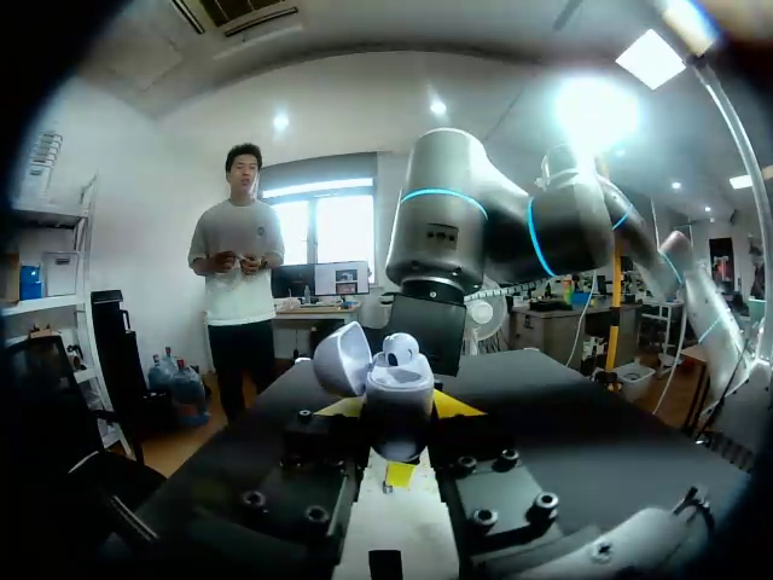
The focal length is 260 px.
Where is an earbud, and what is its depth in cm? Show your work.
Position in the image: (401, 347)
Edge pixels: (384, 354), (417, 343)
Size in pixels = sqrt((417 - 384)^2 + (354 - 343)^2) = 35 px
True size ≈ 1.4 cm
Distance from the camera = focal length * true size / size in pixels = 260 * 1.4 / 35 = 10.4 cm
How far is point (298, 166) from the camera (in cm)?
275.1
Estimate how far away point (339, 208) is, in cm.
288.1
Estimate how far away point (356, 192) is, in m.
2.85
